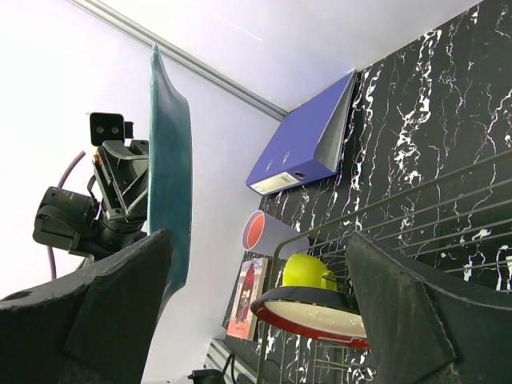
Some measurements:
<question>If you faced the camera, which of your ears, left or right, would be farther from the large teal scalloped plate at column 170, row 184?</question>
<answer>left</answer>
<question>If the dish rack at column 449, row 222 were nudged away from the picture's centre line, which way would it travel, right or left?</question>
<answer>right</answer>
